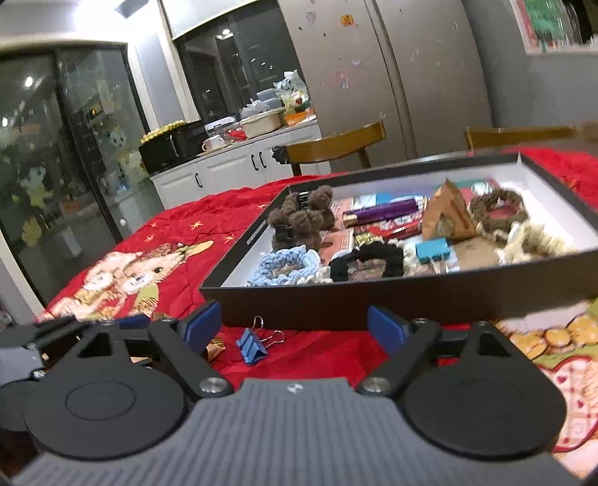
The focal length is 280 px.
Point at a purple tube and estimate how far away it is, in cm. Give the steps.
Position in the image: (385, 208)
Edge pixels: (343, 220), (418, 205)
Size in pixels = √((418 - 343)² + (220 - 205)²) = 76 px
True size ≈ 8.3 cm
Depth = focal length · true size / size in pixels = 280 · 8.3 / 76 = 30.6 cm
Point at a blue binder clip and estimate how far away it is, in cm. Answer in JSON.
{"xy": [254, 345], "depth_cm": 18.8}
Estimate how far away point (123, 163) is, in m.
1.900
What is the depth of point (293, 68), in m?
1.867
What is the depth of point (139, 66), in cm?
189.5
